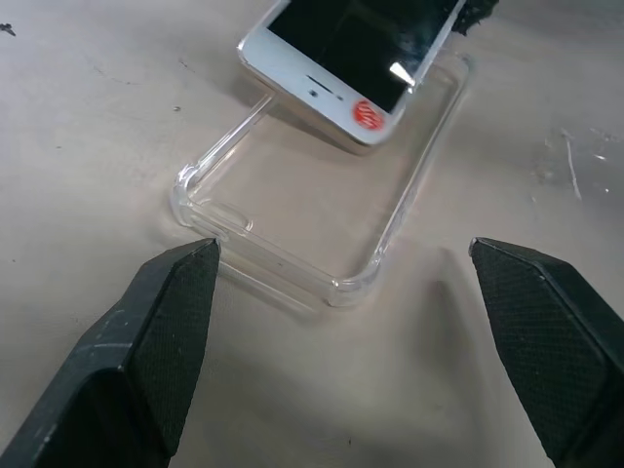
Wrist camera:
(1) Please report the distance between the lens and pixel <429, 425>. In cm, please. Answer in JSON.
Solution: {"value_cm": 9}
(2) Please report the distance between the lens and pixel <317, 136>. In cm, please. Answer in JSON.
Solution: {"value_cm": 13}
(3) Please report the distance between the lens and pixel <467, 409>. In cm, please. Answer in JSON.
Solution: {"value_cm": 9}
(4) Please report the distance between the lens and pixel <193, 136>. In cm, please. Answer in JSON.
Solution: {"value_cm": 13}
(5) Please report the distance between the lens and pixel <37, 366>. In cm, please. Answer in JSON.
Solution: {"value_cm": 9}
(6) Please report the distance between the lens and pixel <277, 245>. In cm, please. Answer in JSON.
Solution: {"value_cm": 11}
